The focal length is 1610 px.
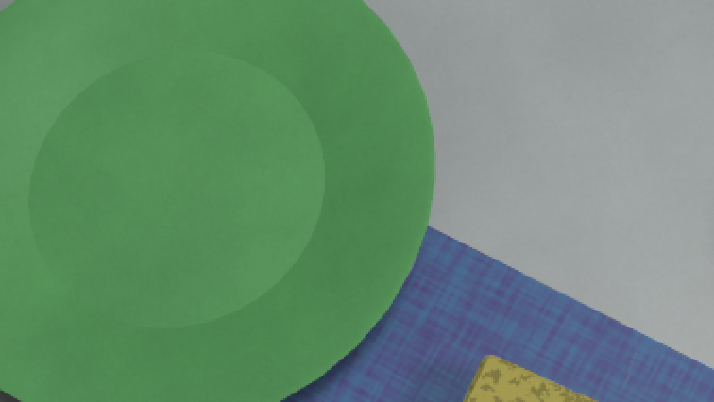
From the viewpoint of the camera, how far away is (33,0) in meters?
0.68

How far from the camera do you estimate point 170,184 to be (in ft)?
2.17

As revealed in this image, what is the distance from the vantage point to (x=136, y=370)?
0.62 meters

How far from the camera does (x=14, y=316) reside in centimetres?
63.8

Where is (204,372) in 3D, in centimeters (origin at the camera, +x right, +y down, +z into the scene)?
(-5.8, 6.6, 62.0)

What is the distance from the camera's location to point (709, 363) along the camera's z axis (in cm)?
61.5

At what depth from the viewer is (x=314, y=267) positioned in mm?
638

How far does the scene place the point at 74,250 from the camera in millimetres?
654

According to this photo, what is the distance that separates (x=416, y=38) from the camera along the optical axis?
2.233ft
